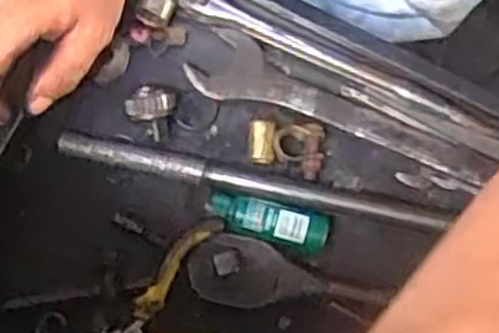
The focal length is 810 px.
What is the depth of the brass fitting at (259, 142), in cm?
52.0
